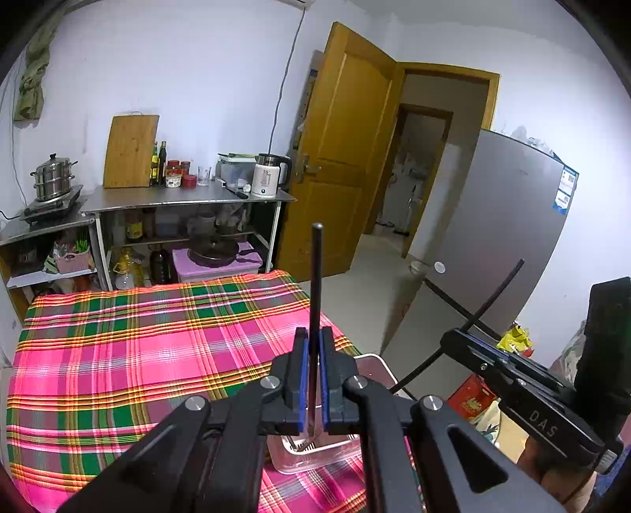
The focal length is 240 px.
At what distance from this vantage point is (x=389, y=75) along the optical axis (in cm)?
130.6

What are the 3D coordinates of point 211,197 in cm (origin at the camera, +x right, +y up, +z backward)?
(-50.1, 36.7, -110.7)

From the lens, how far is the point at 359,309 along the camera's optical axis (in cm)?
180.8

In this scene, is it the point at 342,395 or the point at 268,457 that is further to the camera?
the point at 268,457

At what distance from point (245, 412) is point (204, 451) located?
1.9cm

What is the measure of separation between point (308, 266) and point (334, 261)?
283 mm

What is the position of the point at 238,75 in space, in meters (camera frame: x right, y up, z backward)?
(-0.465, 1.239, -1.120)

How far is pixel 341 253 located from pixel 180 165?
144.5cm

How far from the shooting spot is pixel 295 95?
1408 millimetres

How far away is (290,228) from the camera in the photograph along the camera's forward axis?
1.59 m

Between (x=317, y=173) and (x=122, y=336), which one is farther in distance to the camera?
(x=317, y=173)

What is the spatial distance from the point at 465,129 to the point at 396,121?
40.62 inches

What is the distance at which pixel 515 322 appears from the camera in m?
0.88

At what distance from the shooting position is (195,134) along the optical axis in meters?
1.20

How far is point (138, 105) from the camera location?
0.88 m

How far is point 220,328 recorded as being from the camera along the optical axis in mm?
457

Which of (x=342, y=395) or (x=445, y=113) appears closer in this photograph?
(x=342, y=395)

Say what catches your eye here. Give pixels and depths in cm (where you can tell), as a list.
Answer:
- white tray (375,367): 29.8 cm
- pink-and-green plaid desk (138,355): 32.8 cm
- thin black chopstick (316,284)
- clear plastic container (316,460)
